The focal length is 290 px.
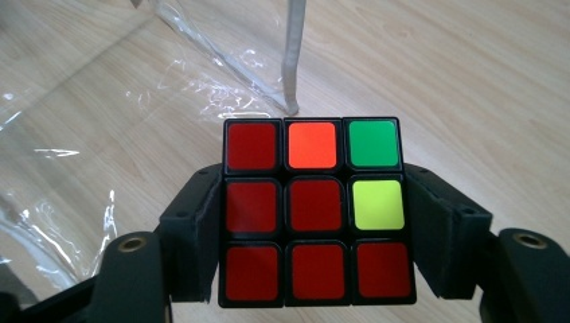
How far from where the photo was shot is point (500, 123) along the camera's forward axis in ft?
0.951

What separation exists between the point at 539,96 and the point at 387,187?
32.3 centimetres

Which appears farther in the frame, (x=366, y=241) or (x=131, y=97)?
(x=131, y=97)

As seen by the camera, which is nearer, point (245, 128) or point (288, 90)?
point (245, 128)

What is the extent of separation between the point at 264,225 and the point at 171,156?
0.209 m

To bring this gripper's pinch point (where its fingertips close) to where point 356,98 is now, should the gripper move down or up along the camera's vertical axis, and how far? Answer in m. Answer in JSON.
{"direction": "up", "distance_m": 0.069}

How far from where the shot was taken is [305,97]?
294 millimetres

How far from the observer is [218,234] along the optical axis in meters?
0.085

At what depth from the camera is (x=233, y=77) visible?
29.7 centimetres

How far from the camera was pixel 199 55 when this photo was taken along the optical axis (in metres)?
0.305

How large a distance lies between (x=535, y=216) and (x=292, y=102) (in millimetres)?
244

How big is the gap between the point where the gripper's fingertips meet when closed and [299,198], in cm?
2.5

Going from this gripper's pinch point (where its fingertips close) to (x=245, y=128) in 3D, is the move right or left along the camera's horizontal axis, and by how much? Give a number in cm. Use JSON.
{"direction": "left", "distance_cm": 2.1}

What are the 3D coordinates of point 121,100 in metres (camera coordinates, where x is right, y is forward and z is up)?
(-0.161, 0.287, 0.060)

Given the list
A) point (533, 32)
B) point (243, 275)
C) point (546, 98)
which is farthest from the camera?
point (533, 32)

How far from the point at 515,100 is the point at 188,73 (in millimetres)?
336

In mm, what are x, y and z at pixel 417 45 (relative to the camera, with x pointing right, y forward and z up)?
(144, 316, 126)

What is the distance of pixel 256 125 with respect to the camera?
94mm

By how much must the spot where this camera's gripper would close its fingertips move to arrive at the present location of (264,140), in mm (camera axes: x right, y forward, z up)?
(-15, -19, 13)

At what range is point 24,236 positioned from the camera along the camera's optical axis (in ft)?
0.804

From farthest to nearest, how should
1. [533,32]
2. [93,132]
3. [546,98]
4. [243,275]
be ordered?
[533,32], [546,98], [93,132], [243,275]

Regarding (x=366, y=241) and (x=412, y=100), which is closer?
(x=366, y=241)

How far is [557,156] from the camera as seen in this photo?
280mm

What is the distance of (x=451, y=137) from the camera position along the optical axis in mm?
283

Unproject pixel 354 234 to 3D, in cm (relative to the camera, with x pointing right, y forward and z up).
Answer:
(2.1, 8.6, -2.2)

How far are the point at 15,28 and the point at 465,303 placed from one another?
1.691 ft

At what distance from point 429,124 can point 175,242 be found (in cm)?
28.3
